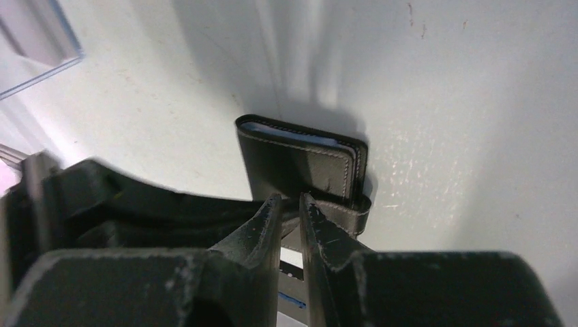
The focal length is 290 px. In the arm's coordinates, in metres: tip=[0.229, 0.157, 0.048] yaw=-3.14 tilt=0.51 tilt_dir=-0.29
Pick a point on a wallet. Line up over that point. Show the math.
Wallet: pixel (302, 159)
Spot straight below the gripper: (312, 167)
Offset right in the image: about -0.007 m
Offset up in the image: about 0.003 m
Image right, in the arm's axes = (cos(yaw), sin(yaw)) = (cos(-3.14), sin(-3.14)) = (-1.000, -0.002)
Image up, in the arm's axes = (-sin(yaw), cos(yaw)) = (0.002, -1.000)
Move = offset right * image right + offset up * image up = -0.007 * (-1.000, -0.002) + 0.003 * (0.002, -1.000) = (0.007, -0.003) m
New position = tip + move = (0.229, 0.157) + (0.007, -0.003) = (0.236, 0.154) m
Distance to move = sqrt(0.007^2 + (-0.003)^2) = 0.008 m
Lined up before moving (within 0.02 m)? 0.008 < 0.02, so yes
